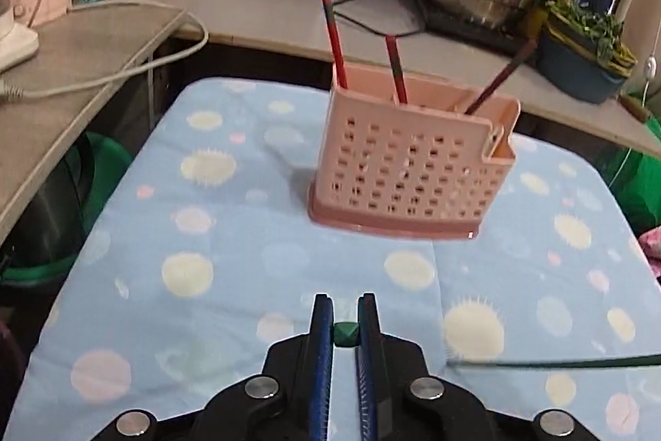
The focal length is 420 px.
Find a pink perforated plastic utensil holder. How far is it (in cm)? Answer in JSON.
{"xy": [417, 167], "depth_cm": 36.9}
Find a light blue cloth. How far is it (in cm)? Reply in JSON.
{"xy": [205, 260], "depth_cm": 35.1}
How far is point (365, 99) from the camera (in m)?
0.32
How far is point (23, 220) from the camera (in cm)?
44.6
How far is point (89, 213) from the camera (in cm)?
61.7
